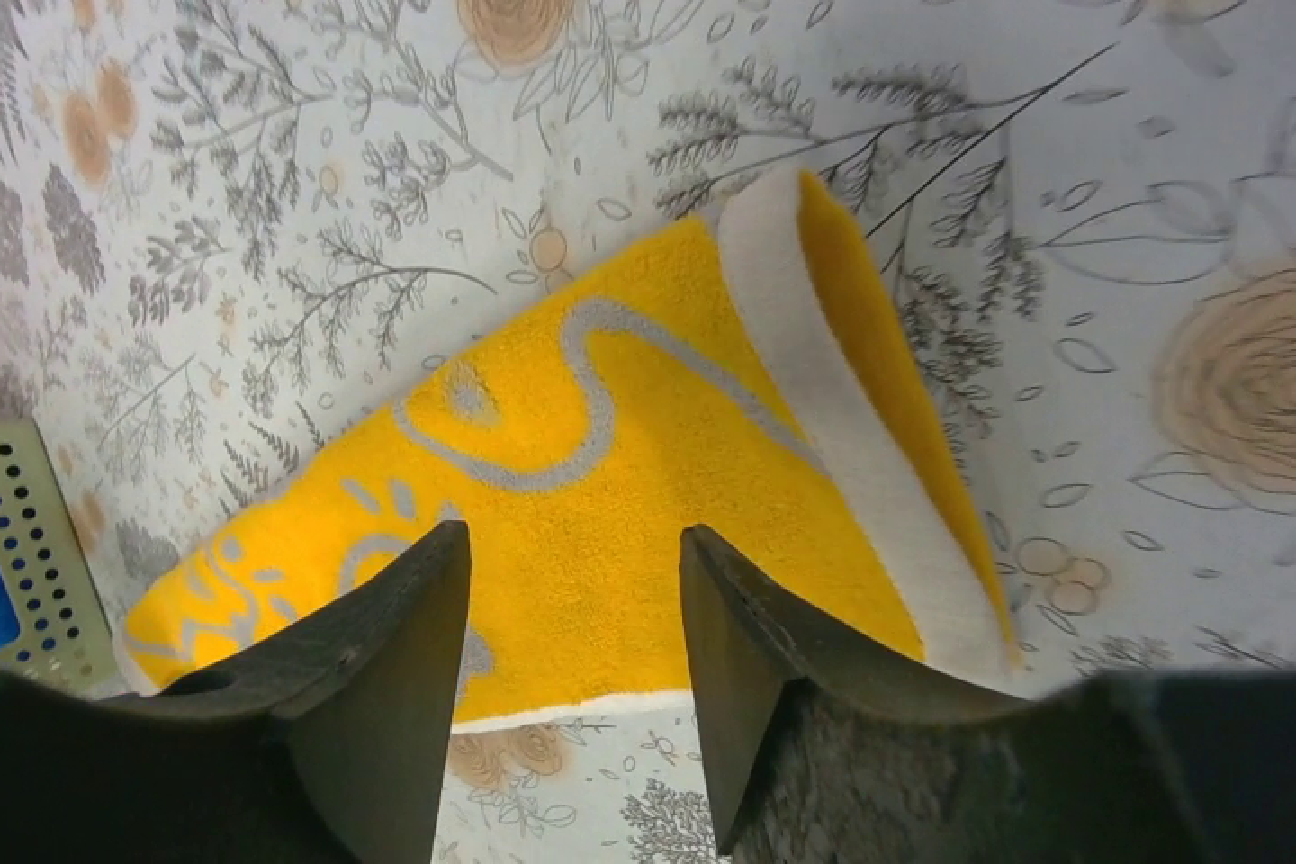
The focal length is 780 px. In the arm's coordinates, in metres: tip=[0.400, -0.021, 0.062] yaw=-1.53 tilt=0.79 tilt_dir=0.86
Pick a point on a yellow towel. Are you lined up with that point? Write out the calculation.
Yellow towel: at (695, 395)
Spot straight below the gripper: (694, 455)
Error right in the image ≈ 0.002 m
Error up in the image ≈ 0.016 m
Image right, in the arm's axes = (cos(yaw), sin(yaw)) = (cos(-1.53), sin(-1.53)) = (0.041, -0.999)
Image up, in the arm's axes = (-sin(yaw), cos(yaw)) = (0.999, 0.041)
Move = error right × image right + error up × image up = 0.002 × (0.041, -0.999) + 0.016 × (0.999, 0.041) = (0.016, -0.001) m
Target = tip + move = (0.400, -0.021) + (0.016, -0.001) = (0.416, -0.022) m
Distance to move = √(0.016² + (-0.001)²) = 0.016 m
Lined up (within 0.02 m)? 0.016 < 0.02, so yes
